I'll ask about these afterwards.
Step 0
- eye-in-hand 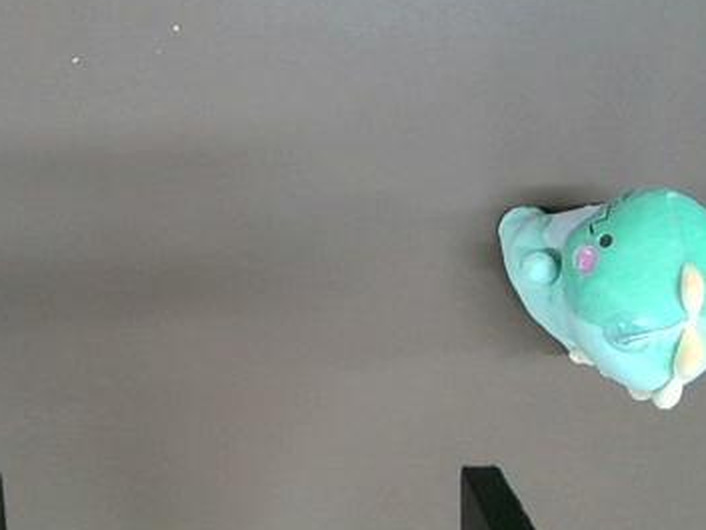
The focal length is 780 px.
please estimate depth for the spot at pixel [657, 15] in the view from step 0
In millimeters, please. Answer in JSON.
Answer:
{"value_mm": 590}
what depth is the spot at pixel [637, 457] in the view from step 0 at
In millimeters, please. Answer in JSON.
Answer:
{"value_mm": 695}
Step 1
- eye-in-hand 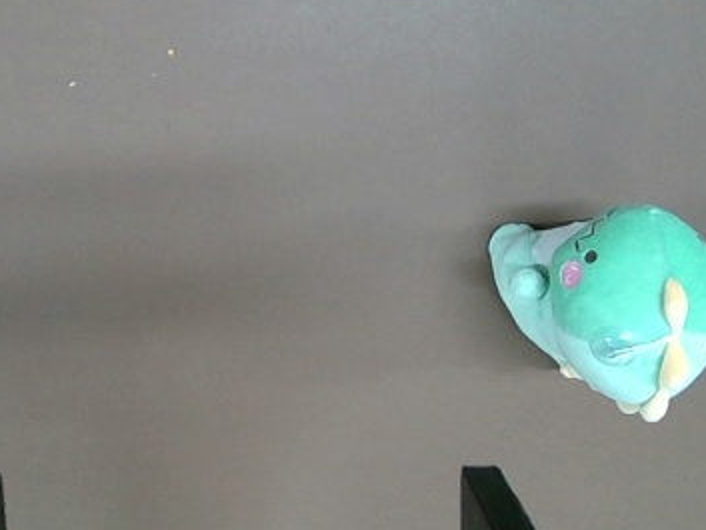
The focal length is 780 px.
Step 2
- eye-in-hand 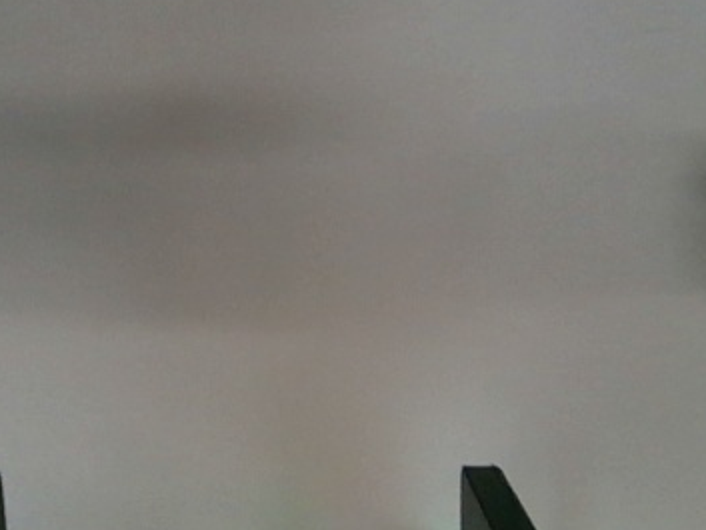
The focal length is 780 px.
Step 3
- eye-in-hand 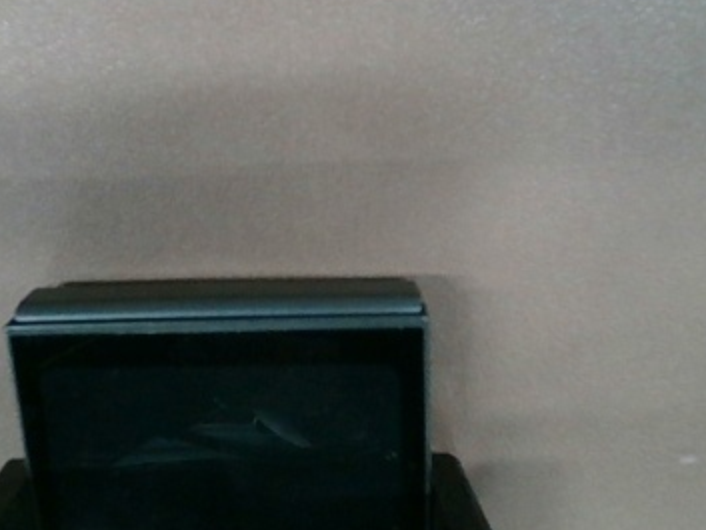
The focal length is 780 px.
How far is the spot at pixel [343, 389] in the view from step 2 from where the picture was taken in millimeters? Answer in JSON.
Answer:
{"value_mm": 602}
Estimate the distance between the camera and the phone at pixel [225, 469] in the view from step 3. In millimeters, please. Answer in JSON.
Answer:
{"value_mm": 131}
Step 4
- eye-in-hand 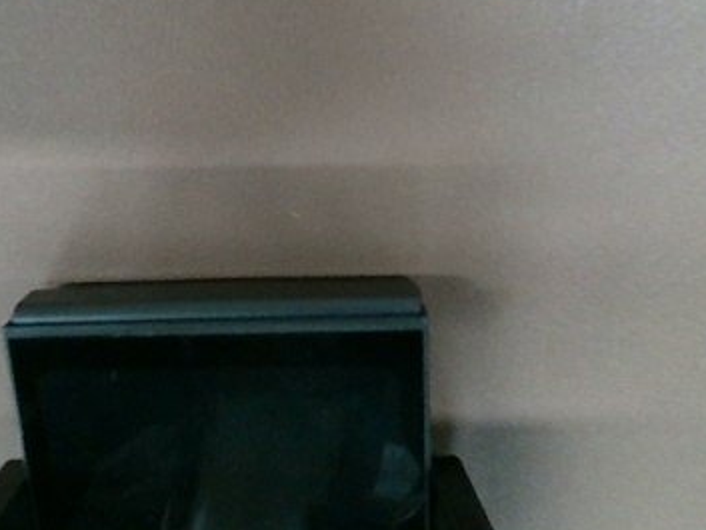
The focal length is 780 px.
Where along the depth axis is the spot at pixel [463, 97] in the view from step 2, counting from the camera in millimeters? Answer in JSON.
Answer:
{"value_mm": 486}
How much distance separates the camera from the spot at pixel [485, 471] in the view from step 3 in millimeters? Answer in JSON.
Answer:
{"value_mm": 152}
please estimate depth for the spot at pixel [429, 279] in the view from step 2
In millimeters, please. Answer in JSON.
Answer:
{"value_mm": 552}
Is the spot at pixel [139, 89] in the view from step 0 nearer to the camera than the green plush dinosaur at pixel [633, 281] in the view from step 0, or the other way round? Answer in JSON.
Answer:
{"value": "green plush dinosaur at pixel [633, 281] in the view from step 0"}
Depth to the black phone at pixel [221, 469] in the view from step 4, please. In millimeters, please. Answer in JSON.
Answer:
{"value_mm": 136}
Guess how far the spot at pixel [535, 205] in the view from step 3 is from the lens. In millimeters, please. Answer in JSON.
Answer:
{"value_mm": 137}
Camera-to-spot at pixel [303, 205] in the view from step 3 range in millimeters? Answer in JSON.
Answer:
{"value_mm": 137}
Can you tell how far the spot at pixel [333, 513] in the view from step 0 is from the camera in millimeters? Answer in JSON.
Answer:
{"value_mm": 687}
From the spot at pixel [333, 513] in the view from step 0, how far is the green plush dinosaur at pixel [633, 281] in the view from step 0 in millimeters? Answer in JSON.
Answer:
{"value_mm": 350}
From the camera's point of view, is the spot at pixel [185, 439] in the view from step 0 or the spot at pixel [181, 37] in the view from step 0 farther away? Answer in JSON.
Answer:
{"value": "spot at pixel [185, 439] in the view from step 0"}
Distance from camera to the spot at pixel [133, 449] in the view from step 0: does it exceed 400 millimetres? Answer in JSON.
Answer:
{"value": true}
